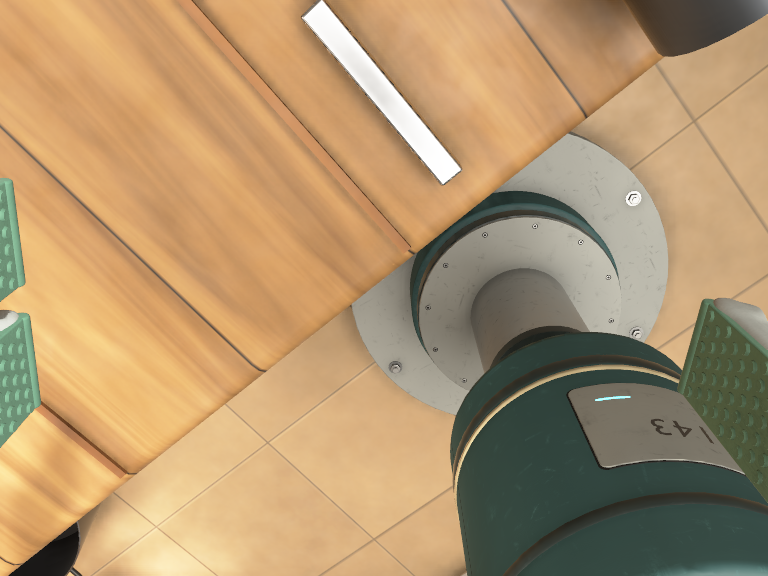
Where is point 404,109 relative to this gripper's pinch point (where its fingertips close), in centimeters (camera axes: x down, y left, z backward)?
(-10.6, -1.6, -21.1)

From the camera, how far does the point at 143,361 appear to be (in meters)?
0.465

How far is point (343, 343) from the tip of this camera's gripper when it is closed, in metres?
1.167

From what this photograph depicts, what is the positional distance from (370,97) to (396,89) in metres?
0.015

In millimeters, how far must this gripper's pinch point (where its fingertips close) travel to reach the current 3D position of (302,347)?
1178

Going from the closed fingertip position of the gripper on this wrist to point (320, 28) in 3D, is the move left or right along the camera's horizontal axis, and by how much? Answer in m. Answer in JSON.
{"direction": "left", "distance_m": 0.028}

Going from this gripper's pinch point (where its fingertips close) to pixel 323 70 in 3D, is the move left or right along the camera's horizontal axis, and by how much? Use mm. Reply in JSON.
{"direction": "left", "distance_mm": 29}

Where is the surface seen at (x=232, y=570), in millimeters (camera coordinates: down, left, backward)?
(624, 334, -1556)

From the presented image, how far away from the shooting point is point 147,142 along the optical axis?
0.409 meters

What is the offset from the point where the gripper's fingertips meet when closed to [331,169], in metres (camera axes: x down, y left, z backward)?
(-0.078, 0.026, -0.236)

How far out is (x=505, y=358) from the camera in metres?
0.765

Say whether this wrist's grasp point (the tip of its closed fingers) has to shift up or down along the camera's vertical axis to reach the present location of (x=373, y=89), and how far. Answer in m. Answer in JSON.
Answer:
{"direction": "up", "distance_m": 0.116}

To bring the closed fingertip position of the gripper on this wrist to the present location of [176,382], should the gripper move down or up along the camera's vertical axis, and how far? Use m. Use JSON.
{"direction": "down", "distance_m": 0.055}

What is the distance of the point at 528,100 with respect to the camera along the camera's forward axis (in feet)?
1.313

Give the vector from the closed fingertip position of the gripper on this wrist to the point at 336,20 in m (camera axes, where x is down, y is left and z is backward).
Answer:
(-0.148, 0.020, -0.193)

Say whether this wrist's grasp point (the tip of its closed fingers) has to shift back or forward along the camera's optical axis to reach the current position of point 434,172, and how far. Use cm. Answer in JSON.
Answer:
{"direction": "forward", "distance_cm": 22.4}

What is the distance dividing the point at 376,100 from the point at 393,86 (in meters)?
0.012

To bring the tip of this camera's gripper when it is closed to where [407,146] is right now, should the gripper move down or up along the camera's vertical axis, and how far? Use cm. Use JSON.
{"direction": "up", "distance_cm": 9.1}

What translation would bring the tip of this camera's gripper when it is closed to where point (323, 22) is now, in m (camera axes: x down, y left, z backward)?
(-0.147, 0.027, -0.193)

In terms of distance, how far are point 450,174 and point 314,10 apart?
11.4cm
